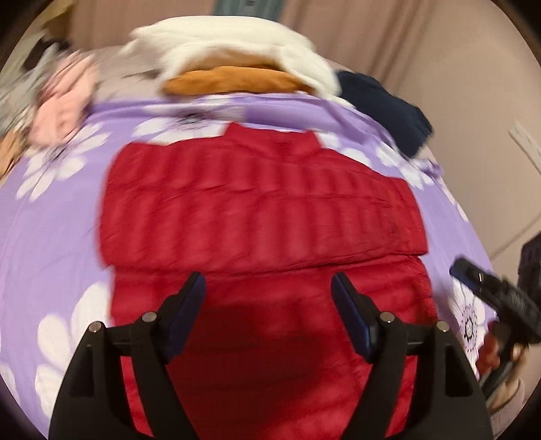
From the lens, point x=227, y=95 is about 40cm away.
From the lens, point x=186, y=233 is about 19cm away.
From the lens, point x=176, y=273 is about 18cm away.
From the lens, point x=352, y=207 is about 26cm away.
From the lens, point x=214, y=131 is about 38cm away.
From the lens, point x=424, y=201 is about 43cm away.
